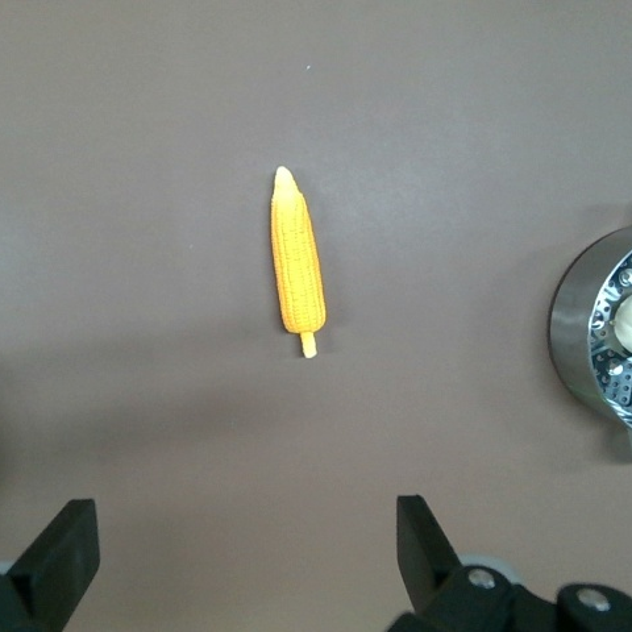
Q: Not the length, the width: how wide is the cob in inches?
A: 1.9 inches.
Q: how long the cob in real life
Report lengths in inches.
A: 8.4 inches.
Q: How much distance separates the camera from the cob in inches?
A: 21.5 inches.
